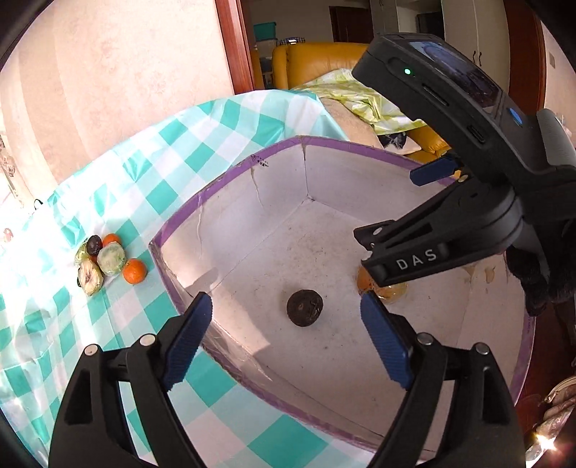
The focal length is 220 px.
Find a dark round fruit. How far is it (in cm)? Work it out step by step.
Location: (305, 304)
Opposite edges: (292, 322), (316, 292)
Apparent span = √((316 − 292)² + (322 − 292)²) = 38 px
Real span ≈ 4.0 cm
Depth = focal length × real span / apparent span = 220 × 4.0 / 38 = 23.2 cm
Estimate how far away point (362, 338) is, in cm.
20.3
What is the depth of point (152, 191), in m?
0.389
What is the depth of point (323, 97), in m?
0.776
